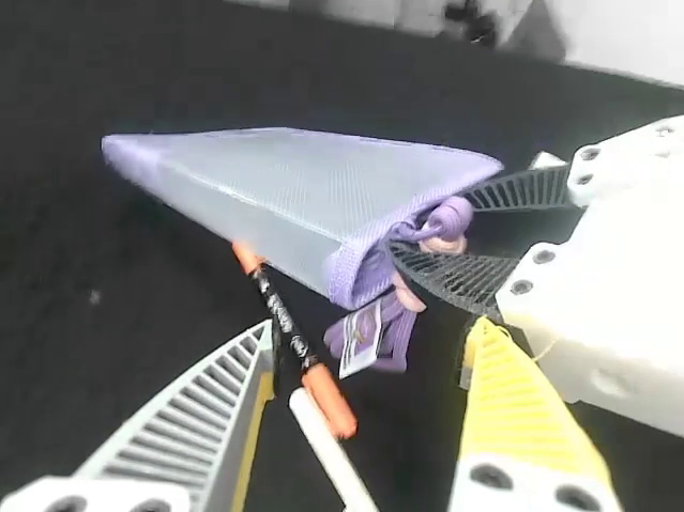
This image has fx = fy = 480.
Question: Say the depth of the point at column 501, row 471.
(A) 20.8 centimeters
(B) 12.5 centimeters
(C) 7.6 centimeters
Answer: (C)

Question: Tell me the distance from the viewpoint to the point at column 40, row 248.
(A) 29.6 centimeters
(B) 58.3 centimeters
Answer: (A)

Question: how far away is the point at column 516, row 452 from the camera in this shot
(A) 4.3 centimeters
(B) 2.3 centimeters
(C) 8.3 centimeters
(D) 1.2 centimeters
Answer: (C)

Question: Tell me which of the point at column 507, row 476 and the point at column 61, row 335 sits nearer to the lens.
(A) the point at column 507, row 476
(B) the point at column 61, row 335
Answer: (A)

Question: The point at column 170, row 441 — depth?
(A) 18.5 centimeters
(B) 8.8 centimeters
Answer: (B)

